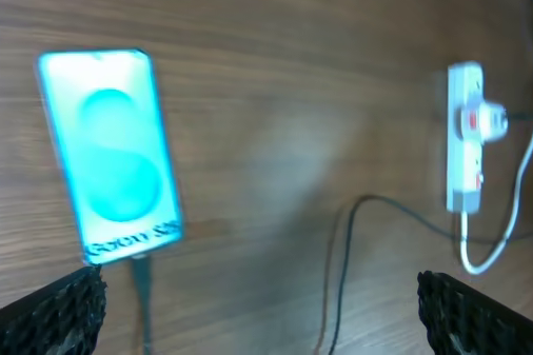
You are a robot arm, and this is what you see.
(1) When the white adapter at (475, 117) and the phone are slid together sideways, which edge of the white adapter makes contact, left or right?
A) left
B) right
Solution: A)
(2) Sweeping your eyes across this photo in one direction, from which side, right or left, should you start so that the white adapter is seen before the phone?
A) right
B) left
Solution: A)
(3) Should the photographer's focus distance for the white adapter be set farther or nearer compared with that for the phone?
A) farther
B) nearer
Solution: A)
